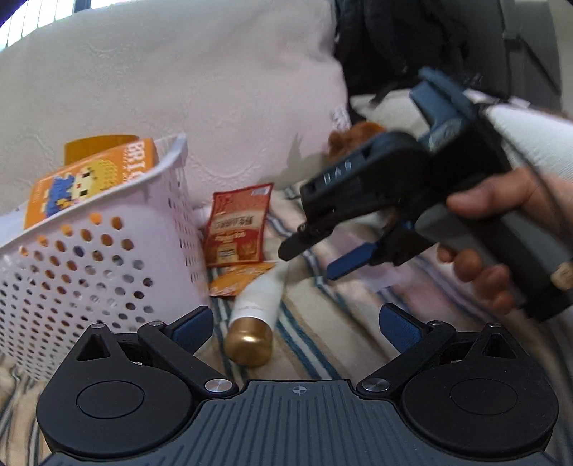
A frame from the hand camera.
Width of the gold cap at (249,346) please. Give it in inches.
My estimate is 1.5in.

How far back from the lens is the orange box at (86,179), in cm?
14.1cm.

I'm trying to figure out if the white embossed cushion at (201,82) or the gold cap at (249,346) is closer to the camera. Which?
the gold cap

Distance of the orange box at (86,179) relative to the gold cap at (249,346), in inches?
About 6.8in, straight-line.

